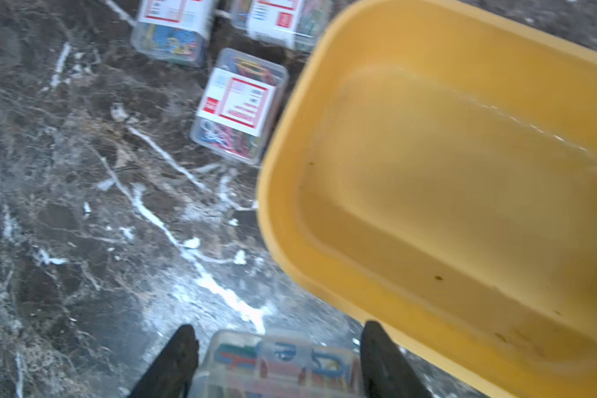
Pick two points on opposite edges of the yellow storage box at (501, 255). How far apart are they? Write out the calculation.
True size: about 16.7 cm
Edge pixels: (456, 377), (580, 45)
Size in the image = sqrt((580 - 456)^2 + (377 - 45)^2) = 354 px
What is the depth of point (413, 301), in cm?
19.8
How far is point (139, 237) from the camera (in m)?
0.23
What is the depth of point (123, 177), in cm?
24.2
